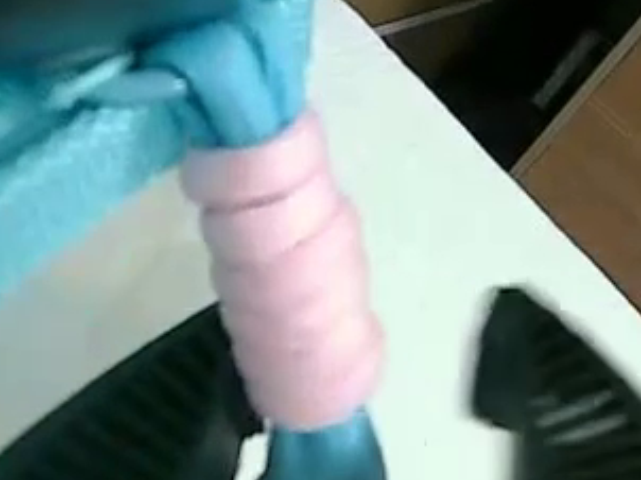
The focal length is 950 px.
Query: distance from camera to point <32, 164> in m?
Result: 0.080
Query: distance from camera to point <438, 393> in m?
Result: 0.366
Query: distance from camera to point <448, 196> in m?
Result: 0.450
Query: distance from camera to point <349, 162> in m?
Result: 0.429
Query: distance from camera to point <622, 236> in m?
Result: 1.371
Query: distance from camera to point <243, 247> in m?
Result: 0.097
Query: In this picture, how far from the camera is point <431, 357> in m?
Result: 0.375
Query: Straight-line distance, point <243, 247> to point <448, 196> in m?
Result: 0.360
